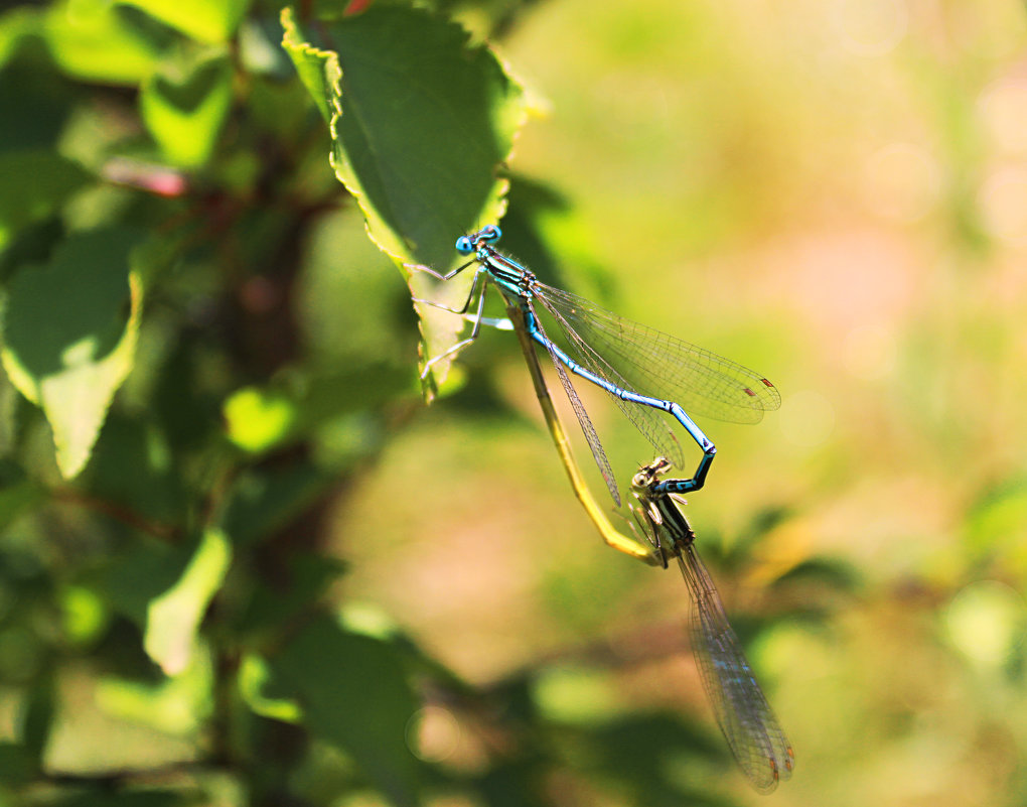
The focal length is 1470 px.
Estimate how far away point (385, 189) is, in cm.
9.0
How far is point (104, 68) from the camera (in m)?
0.10
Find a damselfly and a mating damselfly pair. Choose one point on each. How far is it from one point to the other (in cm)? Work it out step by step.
Damselfly: pixel (617, 360), depth ≈ 12.2 cm
Mating damselfly pair: pixel (655, 509), depth ≈ 11.6 cm
Offset in the image plane ≈ 1.2 cm
Depth offset = 12.2 − 11.6 = 0.6 cm
Straight-line distance = √(offset in the image plane² + depth offset²) = √(1.2² + 0.6²) = 1.3 cm
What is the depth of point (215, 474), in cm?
10.8
